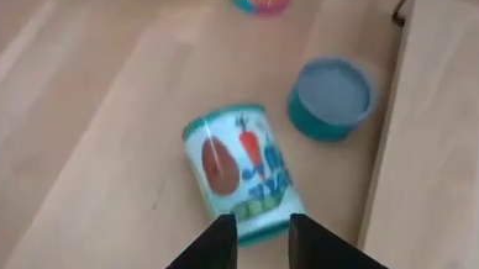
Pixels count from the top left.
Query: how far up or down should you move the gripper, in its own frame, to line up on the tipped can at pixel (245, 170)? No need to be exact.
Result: Down 4 centimeters.
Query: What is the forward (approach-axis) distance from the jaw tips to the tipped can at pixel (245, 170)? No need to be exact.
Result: Around 14 centimeters.
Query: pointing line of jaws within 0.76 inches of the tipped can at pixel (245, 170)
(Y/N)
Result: N.
